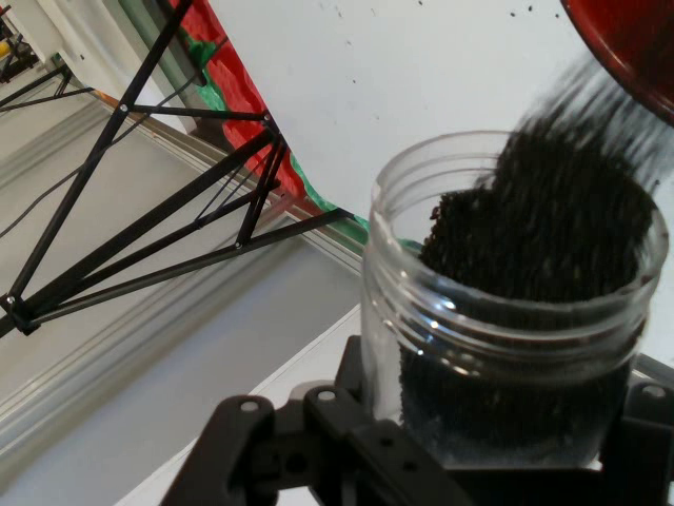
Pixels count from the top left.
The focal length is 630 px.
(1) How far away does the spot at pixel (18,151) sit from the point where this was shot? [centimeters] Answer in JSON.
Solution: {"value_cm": 256.6}
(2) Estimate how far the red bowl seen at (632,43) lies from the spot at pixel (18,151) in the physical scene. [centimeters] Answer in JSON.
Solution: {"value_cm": 273.9}
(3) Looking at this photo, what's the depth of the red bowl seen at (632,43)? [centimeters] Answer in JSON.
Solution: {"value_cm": 21.9}
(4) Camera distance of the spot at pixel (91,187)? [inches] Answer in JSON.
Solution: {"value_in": 74.9}
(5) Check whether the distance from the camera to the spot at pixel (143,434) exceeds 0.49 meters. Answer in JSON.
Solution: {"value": true}
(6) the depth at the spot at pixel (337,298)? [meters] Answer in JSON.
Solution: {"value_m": 1.007}
